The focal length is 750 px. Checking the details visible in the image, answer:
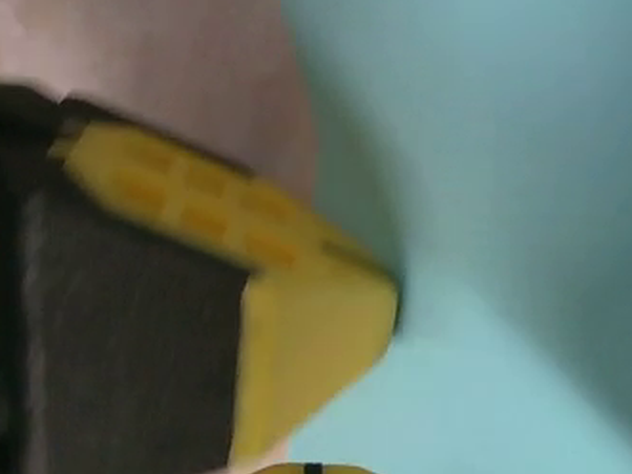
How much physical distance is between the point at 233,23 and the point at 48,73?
0.281 feet

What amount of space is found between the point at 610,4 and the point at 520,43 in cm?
1.5

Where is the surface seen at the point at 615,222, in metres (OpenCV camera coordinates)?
(0.046, -0.002, 0.114)

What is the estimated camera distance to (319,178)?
15.5 cm

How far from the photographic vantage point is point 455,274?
0.134 meters

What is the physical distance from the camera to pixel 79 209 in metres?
0.103

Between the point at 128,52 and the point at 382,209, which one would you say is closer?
the point at 382,209

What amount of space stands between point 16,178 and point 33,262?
1.2 cm

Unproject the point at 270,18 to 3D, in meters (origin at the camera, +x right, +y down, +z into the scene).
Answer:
(-0.010, -0.047, 0.160)

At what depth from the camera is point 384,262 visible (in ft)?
0.476

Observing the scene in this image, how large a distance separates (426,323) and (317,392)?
0.081 feet

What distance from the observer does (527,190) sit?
0.123 meters

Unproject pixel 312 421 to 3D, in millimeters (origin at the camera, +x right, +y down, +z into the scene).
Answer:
(-1, 40, 163)

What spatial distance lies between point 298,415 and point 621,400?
0.052 m

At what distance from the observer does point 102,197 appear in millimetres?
111

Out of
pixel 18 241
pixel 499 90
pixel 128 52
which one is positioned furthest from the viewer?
pixel 128 52

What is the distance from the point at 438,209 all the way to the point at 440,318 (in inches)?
0.78

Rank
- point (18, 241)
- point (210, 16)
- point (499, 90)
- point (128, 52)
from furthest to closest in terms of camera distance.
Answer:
point (128, 52) > point (210, 16) > point (499, 90) > point (18, 241)

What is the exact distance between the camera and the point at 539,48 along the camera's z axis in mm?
120

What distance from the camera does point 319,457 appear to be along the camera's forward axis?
0.532 ft

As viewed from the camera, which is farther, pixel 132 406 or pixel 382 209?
pixel 382 209

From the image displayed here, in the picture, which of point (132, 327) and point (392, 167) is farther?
point (392, 167)

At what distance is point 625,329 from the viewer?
0.115 meters
